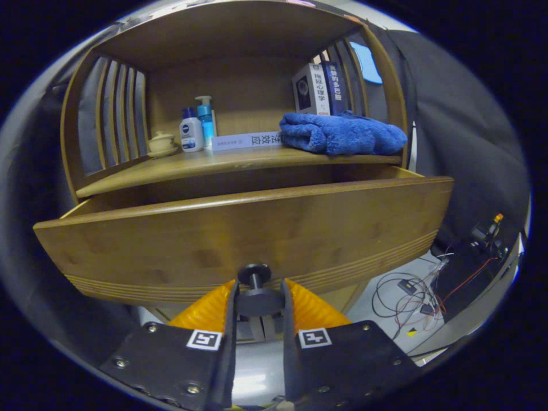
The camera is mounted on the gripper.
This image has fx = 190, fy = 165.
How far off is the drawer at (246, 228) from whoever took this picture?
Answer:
0.12 meters.
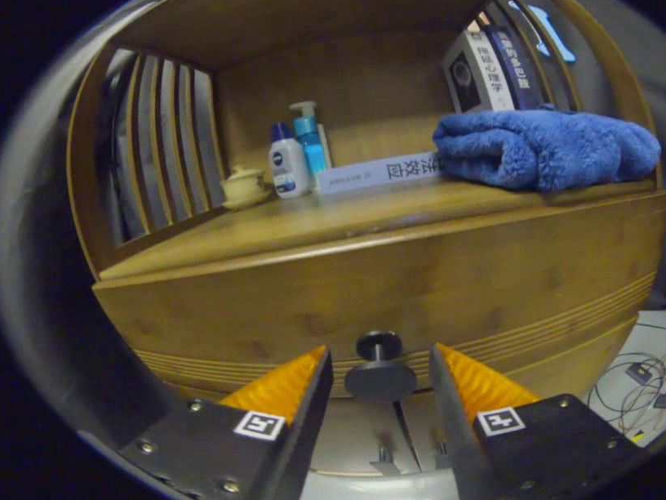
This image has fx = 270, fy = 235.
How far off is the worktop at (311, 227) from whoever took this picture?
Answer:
0.16 meters.
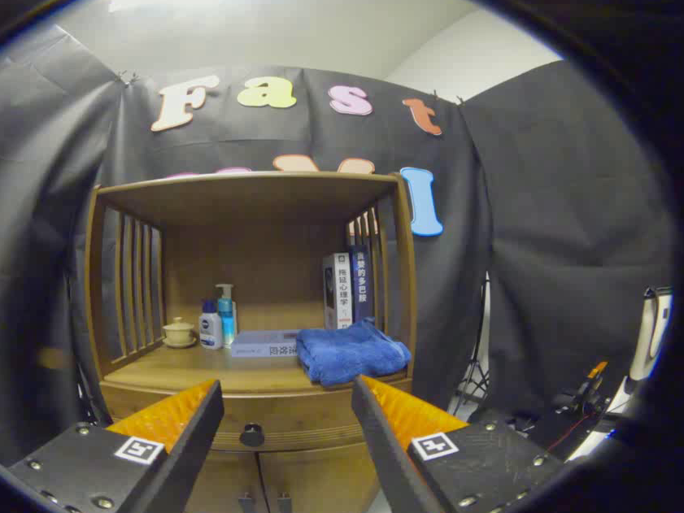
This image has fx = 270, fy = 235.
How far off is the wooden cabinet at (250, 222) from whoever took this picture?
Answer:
0.70 meters.
